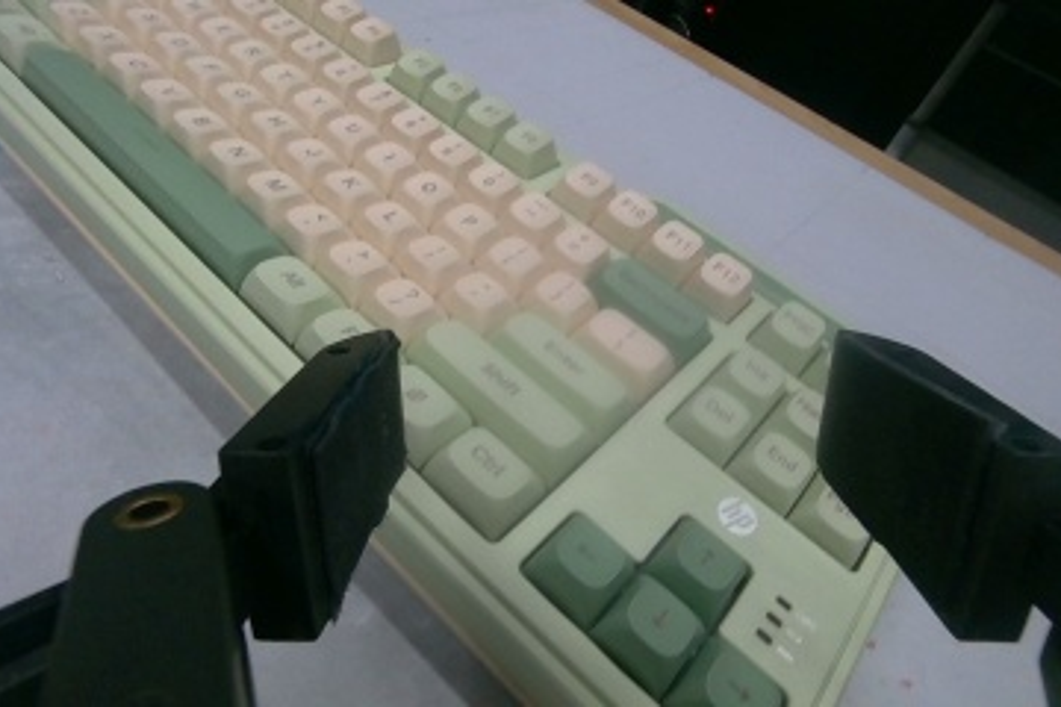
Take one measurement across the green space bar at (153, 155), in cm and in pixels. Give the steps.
Physical span ≈ 1.7 cm
Endpoints: (127, 182), (169, 140)
Span in pixels = √((169 - 127)² + (182 - 140)²) = 59 px
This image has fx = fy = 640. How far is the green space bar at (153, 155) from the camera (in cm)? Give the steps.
Distance from the camera = focal length · physical span / span in pixels = 640 · 1.7 / 59 = 18.4 cm
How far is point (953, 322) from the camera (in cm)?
29.7
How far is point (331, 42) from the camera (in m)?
0.256
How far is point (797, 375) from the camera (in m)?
0.191
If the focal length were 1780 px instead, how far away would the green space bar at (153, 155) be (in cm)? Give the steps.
Distance from the camera = focal length · physical span / span in pixels = 1780 · 1.7 / 59 = 51.3 cm
